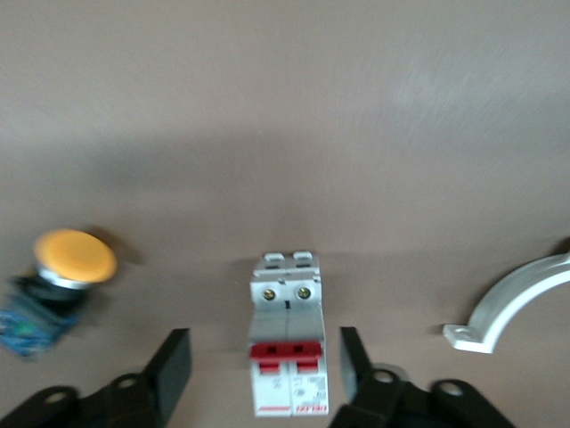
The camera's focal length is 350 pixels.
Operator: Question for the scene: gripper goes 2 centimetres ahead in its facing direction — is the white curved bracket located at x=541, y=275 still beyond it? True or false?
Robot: True
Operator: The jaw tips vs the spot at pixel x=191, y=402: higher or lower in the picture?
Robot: The jaw tips are higher in the picture.
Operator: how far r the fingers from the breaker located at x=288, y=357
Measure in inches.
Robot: The gap is 0.6 inches.
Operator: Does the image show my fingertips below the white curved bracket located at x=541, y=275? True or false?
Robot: True.
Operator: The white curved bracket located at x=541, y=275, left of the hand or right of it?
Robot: For the white curved bracket located at x=541, y=275, it's right.
